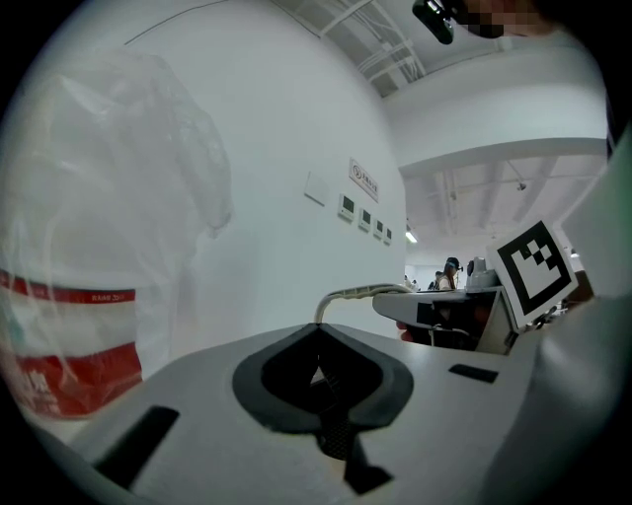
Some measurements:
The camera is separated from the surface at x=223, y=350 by 6.4 cm.
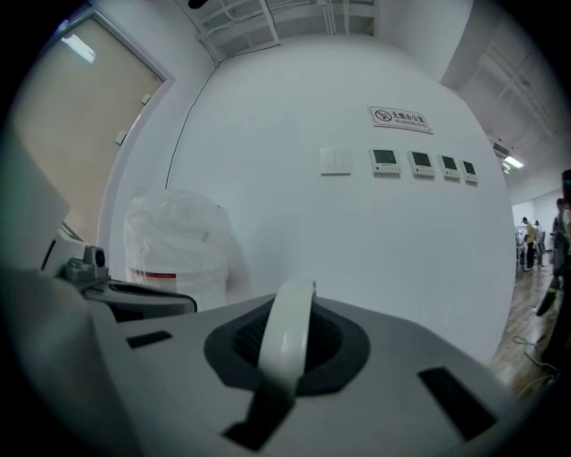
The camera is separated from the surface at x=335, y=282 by 32.9 cm.
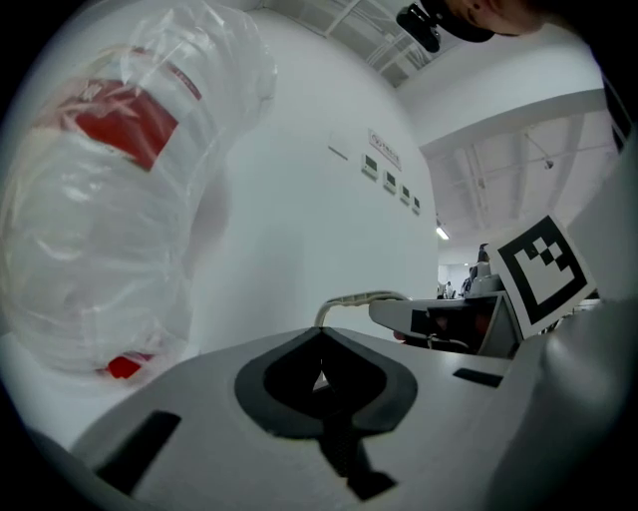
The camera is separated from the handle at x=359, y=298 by 17.6 cm.
